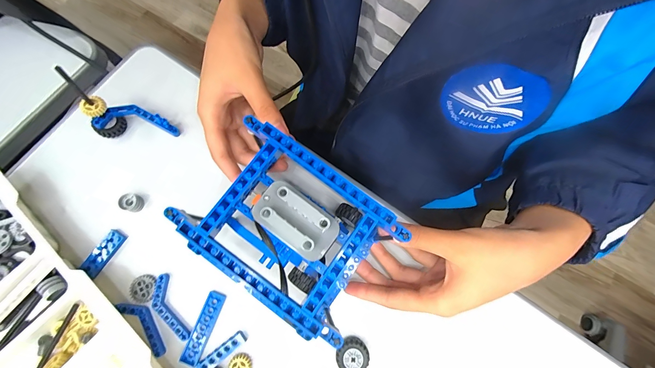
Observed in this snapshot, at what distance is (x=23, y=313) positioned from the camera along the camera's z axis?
26.7cm

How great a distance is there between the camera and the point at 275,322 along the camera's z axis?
0.932ft

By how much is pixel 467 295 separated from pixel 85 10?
1445 millimetres

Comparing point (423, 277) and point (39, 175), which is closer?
point (423, 277)

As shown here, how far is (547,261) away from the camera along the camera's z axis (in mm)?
213

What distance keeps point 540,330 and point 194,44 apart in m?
1.225

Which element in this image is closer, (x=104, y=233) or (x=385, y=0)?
(x=385, y=0)

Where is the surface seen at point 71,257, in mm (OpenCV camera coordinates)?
(-242, 69, 282)

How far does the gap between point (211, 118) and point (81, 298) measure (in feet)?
0.639

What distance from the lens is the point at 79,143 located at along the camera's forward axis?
1.039ft

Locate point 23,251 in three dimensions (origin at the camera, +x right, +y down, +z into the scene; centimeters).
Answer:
(-29.1, 6.5, 28.6)

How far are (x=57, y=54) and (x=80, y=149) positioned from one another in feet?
0.546

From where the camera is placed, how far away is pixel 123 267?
0.960ft

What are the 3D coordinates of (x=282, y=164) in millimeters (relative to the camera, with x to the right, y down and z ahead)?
(-43, -18, 287)

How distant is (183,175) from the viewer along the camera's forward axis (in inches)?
12.71

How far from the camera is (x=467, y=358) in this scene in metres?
0.462

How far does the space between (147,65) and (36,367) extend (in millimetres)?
310

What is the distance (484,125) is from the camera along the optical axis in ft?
0.790

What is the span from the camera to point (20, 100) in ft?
1.225

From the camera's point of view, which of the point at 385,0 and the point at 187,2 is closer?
the point at 385,0

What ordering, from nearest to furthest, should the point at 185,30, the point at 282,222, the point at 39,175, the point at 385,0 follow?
the point at 282,222 < the point at 385,0 < the point at 39,175 < the point at 185,30

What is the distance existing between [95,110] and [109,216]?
10.4 cm

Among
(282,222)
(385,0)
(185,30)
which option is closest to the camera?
(282,222)
